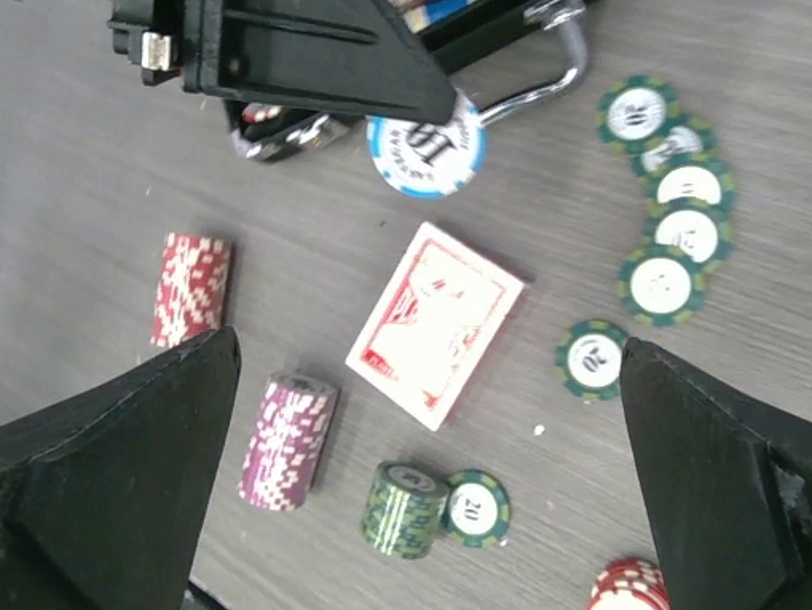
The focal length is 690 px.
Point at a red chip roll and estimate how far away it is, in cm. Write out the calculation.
Pixel: (197, 257)
Edges: (159, 288), (224, 298)
Size in the image = sqrt((224 - 159)^2 + (298 - 288)^2) = 66 px
Actual size: about 3.8 cm
Depth = focal length * actual size / size in the image = 690 * 3.8 / 66 = 39.7 cm
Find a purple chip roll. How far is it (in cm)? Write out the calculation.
Pixel: (291, 420)
Edges: (267, 508), (305, 378)
Size in the image = sqrt((305 - 267)^2 + (508 - 378)^2) = 135 px
Actual size: about 7.3 cm
Depth = focal length * actual size / size in the image = 690 * 7.3 / 135 = 37.3 cm
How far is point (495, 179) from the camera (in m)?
0.38
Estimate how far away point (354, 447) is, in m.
0.40
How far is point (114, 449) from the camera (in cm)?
9.5
